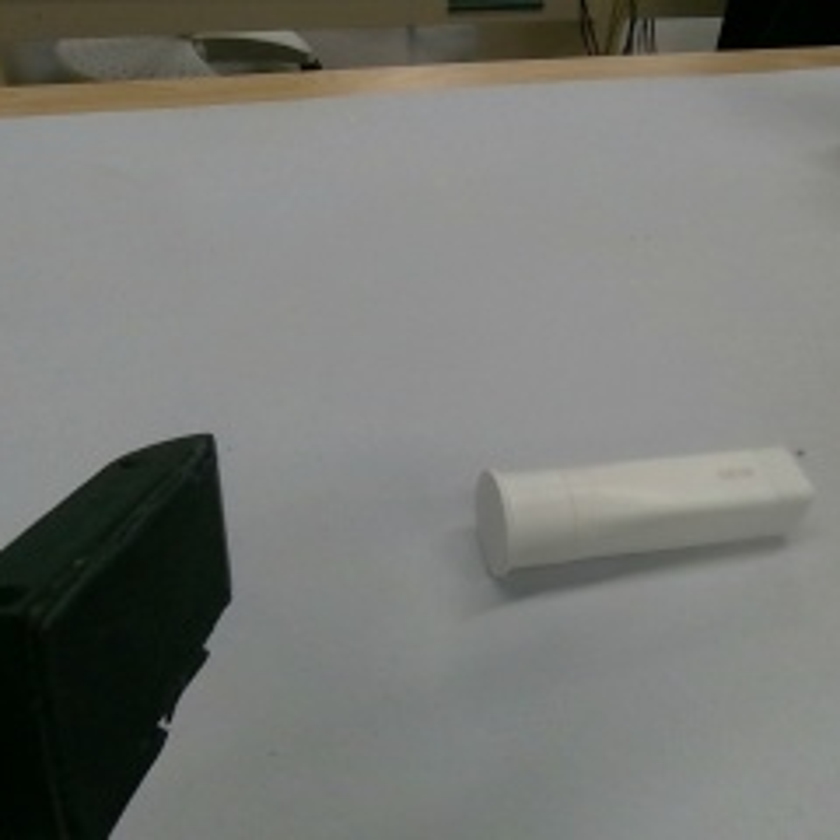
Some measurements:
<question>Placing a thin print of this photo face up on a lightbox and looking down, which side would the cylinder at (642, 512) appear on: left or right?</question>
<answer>right</answer>
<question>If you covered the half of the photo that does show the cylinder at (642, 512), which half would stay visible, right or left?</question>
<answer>left</answer>
